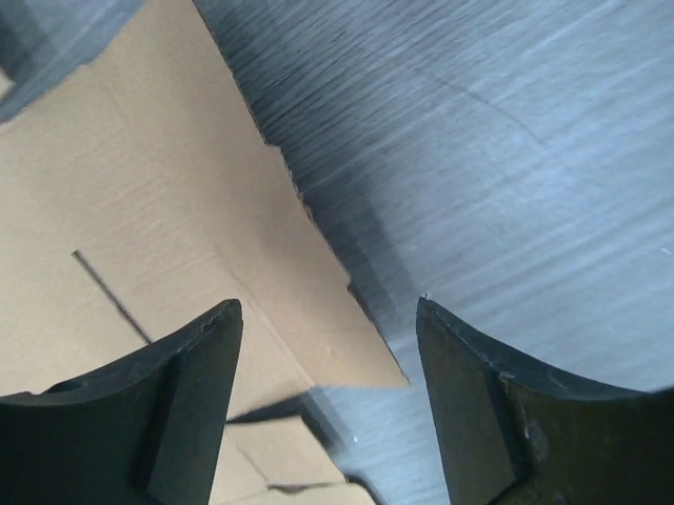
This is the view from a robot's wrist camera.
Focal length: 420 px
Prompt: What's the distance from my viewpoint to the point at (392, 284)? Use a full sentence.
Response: The distance from the camera to the point at (392, 284) is 19.0 centimetres.

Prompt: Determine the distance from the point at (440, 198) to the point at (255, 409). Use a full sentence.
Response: Going straight from the point at (440, 198) to the point at (255, 409) covers 15.1 centimetres.

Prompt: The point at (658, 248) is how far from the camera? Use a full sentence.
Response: In this image, the depth of the point at (658, 248) is roughly 17.5 centimetres.

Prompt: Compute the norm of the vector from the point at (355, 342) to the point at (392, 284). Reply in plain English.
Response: Straight-line distance, the point at (355, 342) to the point at (392, 284): 3.6 centimetres.

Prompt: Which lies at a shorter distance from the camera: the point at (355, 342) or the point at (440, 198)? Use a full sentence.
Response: In the depth comparison of the point at (355, 342) and the point at (440, 198), the closer one is the point at (440, 198).

